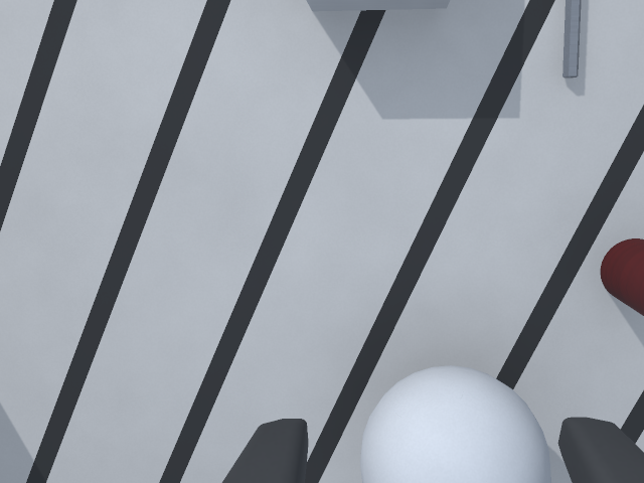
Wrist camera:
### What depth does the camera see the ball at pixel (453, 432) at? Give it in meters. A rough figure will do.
0.17

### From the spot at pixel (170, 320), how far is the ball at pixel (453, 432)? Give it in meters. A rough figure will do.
0.13

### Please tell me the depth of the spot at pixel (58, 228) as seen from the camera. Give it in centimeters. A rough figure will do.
24

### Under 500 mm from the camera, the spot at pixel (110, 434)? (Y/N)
Y

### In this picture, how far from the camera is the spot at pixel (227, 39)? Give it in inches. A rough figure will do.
8

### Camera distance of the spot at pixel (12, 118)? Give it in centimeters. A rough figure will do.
23

